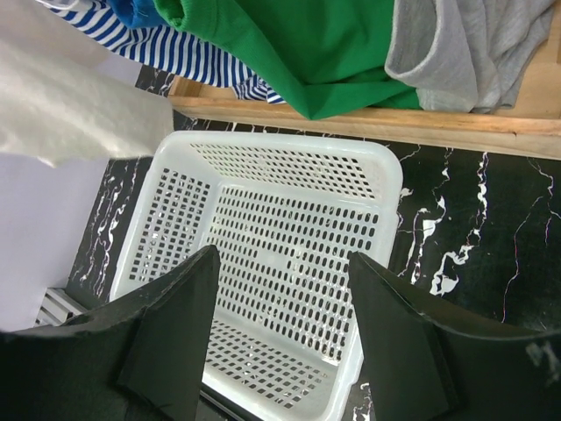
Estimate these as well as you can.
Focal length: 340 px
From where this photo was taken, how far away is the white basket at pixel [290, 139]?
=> About 14.1 in.
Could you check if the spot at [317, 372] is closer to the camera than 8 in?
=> no
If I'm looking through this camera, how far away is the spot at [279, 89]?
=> It's about 11.3 in away.
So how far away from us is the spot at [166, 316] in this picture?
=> Depth: 3.5 in.
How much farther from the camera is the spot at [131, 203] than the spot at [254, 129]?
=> 5.1 in farther.
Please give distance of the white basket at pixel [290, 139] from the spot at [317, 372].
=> approx 9.9 in
